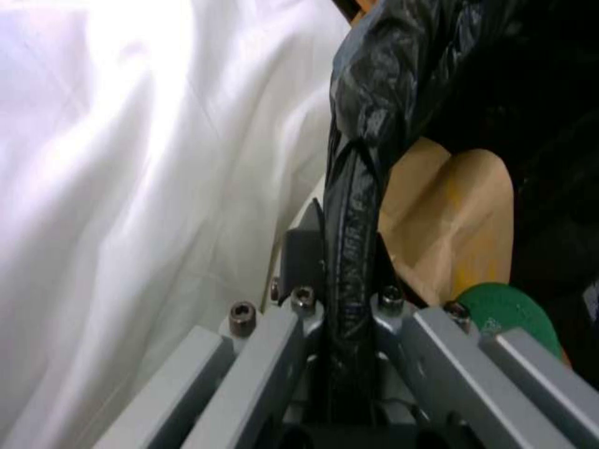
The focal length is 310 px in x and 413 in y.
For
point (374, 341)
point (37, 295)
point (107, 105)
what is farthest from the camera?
point (107, 105)

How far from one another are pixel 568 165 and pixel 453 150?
6.9 centimetres

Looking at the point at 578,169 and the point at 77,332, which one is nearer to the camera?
the point at 77,332

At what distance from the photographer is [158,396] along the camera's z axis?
2.42 inches

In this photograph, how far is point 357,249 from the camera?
0.261 ft

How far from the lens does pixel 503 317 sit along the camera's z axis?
4.64 inches

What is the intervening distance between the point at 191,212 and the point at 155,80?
0.050m

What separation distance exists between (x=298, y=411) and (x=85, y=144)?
0.114 metres

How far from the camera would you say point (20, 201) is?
10.6cm

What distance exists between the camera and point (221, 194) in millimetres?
172

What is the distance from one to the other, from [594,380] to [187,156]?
10.37 inches

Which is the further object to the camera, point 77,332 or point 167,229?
point 167,229

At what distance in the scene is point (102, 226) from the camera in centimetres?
12.3

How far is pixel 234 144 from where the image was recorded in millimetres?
175

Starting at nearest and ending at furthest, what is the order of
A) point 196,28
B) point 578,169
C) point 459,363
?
point 459,363 < point 196,28 < point 578,169

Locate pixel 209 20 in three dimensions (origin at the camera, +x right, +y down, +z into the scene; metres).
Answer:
(-0.048, -0.083, 0.163)

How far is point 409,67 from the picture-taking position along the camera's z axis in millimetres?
79

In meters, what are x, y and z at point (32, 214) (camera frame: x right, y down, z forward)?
(-0.095, -0.003, 0.107)

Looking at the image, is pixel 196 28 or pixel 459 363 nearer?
pixel 459 363

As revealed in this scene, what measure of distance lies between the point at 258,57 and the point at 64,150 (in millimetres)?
112

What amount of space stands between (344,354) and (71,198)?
0.112 meters

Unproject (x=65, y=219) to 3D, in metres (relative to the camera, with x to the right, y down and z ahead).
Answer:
(-0.089, -0.002, 0.115)

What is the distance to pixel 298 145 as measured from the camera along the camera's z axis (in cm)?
22.7
